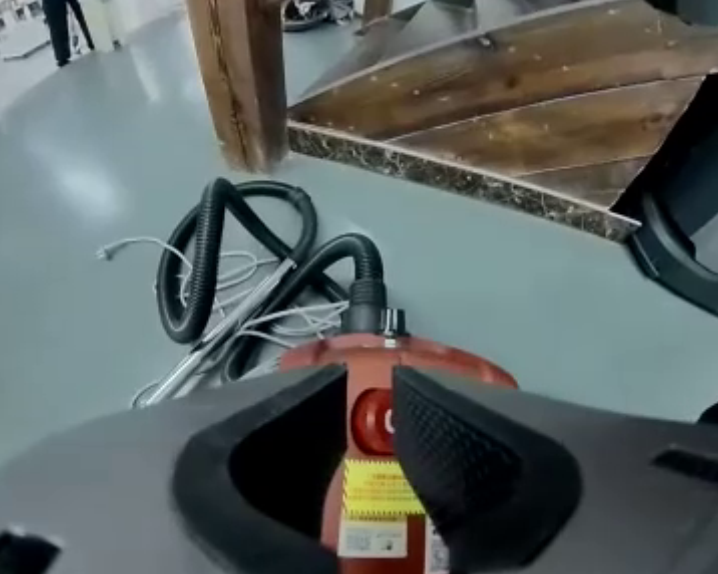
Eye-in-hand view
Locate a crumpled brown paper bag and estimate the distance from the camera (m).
This image doesn't seem to have a crumpled brown paper bag in it.

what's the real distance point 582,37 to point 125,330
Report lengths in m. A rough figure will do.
That's roughly 1.13 metres.

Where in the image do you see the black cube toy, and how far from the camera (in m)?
I'd need a view that shows the black cube toy, and this one doesn't.

